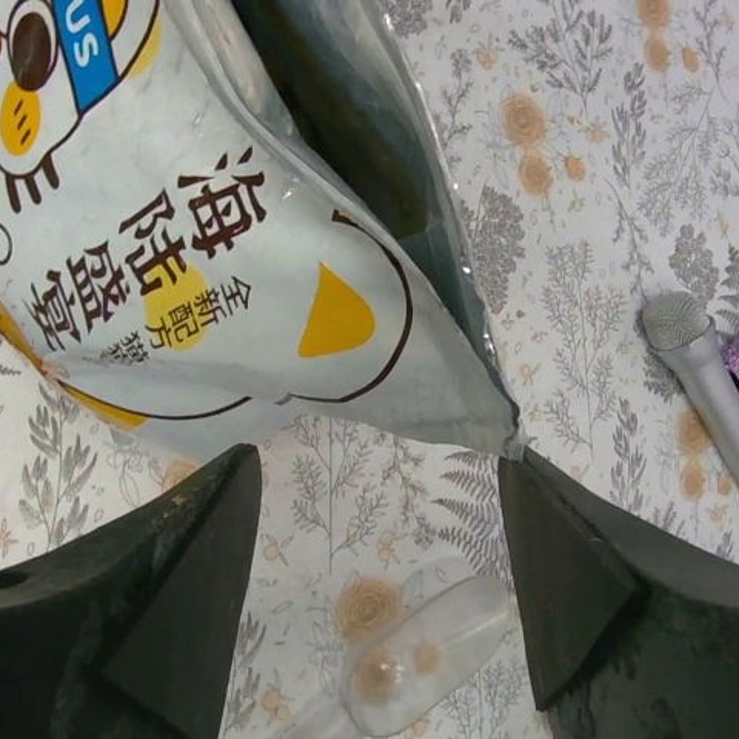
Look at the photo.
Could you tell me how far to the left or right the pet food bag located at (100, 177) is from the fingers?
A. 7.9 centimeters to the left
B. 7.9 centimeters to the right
A. 7.9 centimeters to the left
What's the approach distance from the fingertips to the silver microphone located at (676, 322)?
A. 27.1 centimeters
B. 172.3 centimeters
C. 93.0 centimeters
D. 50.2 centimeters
A. 27.1 centimeters
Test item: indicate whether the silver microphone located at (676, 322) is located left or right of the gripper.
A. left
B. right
B. right
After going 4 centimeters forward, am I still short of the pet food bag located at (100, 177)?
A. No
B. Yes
B. Yes
